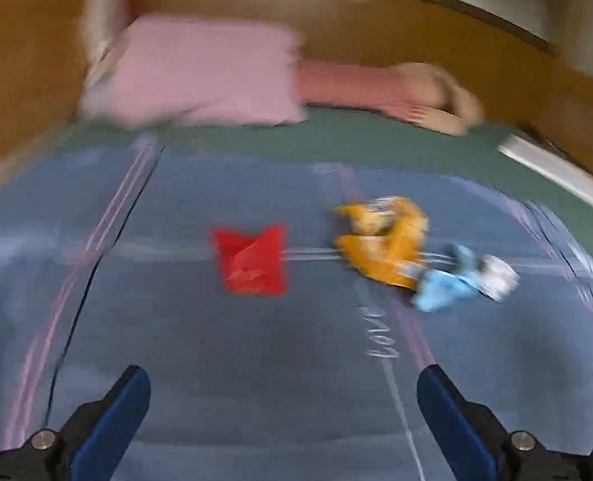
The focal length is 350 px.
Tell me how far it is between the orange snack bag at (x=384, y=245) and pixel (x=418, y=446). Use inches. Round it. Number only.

8

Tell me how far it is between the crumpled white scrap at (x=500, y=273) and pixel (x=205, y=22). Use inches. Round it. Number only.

39

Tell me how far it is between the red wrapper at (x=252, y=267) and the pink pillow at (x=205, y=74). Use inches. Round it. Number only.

25

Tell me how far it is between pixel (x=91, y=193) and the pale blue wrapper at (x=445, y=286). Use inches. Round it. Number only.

19

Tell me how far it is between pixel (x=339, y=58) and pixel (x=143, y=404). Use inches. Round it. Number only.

55

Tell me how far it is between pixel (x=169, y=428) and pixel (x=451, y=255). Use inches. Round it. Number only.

15

